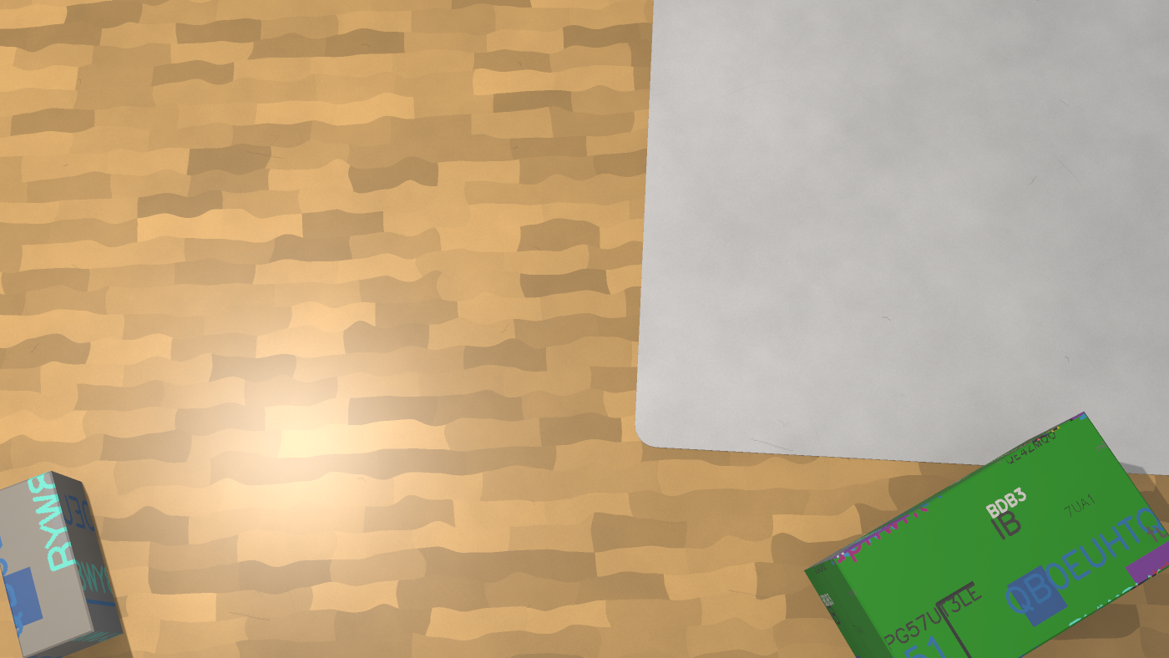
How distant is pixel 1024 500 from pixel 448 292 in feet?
0.918

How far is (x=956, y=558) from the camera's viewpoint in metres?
0.476

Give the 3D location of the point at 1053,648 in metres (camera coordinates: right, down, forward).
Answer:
(0.213, 0.145, 0.531)

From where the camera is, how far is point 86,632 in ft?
1.639

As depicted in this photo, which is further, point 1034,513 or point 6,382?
point 6,382

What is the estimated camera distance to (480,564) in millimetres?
541

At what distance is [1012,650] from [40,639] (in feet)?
1.322

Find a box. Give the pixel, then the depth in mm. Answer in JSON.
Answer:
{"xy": [54, 568], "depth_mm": 507}

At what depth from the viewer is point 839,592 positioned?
0.495m

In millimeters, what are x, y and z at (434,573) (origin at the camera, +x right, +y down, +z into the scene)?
(-69, 113, 540)

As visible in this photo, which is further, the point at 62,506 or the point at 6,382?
the point at 6,382

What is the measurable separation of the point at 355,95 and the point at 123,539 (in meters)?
0.247

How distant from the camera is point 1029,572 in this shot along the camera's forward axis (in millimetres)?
474

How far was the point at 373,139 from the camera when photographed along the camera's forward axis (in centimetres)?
60.0

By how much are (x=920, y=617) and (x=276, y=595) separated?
284mm

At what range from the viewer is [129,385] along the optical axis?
0.565m

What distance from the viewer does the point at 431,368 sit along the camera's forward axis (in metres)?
0.567
